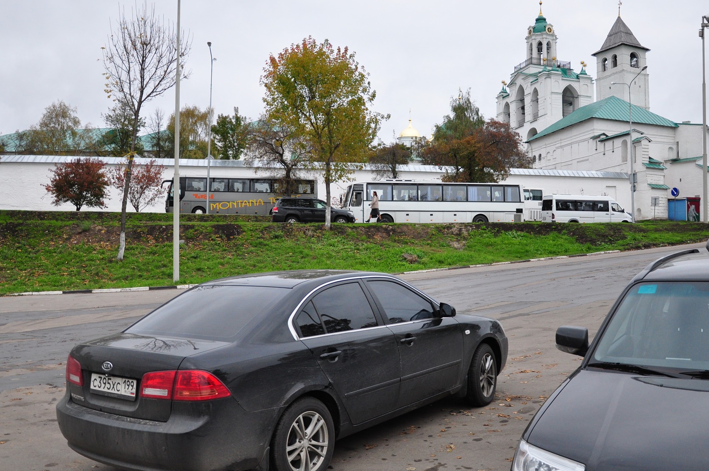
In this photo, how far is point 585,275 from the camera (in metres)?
19.0

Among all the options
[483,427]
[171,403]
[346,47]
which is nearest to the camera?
[171,403]

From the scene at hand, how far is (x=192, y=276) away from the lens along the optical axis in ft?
71.2

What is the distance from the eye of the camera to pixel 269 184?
1694 inches

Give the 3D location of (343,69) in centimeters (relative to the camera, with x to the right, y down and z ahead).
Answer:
(-54, -850, 2913)

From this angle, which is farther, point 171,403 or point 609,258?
point 609,258

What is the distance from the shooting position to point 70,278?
69.4 feet

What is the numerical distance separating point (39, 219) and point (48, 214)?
1.15 metres

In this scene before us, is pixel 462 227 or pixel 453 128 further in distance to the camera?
pixel 453 128

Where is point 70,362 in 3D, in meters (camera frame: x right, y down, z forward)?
(-2.13, 0.95, 4.36)

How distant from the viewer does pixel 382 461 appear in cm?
462

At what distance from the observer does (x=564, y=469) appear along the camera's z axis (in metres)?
2.56

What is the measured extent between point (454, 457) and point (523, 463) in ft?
6.57

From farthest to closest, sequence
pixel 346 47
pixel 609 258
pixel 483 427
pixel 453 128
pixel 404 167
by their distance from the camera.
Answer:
pixel 453 128
pixel 404 167
pixel 346 47
pixel 609 258
pixel 483 427

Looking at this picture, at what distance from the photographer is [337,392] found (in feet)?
14.4

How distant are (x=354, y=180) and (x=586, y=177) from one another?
22.9 m

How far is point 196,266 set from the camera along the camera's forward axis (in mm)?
22955

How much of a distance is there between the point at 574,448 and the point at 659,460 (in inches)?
14.3

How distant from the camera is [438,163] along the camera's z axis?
52627 millimetres

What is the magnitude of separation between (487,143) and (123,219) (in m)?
32.3

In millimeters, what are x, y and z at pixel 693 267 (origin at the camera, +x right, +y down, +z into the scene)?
(2260, 213, 3733)

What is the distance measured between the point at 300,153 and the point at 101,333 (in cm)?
3031

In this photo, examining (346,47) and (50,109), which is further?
(50,109)
